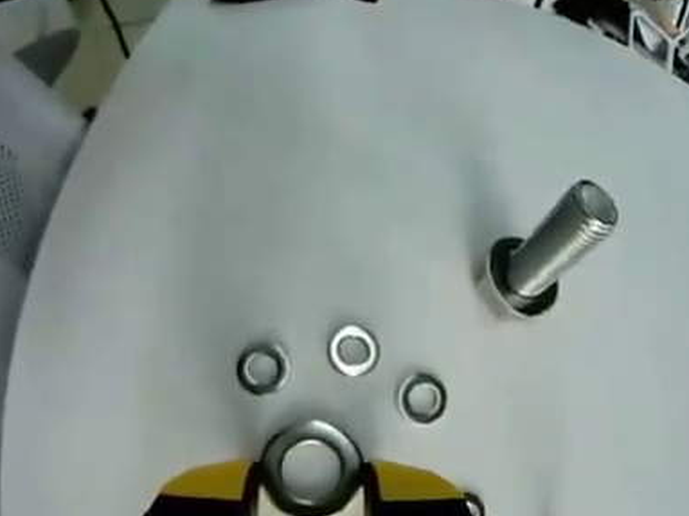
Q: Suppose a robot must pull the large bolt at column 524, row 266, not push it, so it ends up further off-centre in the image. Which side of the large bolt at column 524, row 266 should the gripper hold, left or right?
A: Right.
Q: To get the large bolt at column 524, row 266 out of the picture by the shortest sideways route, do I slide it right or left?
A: Right.
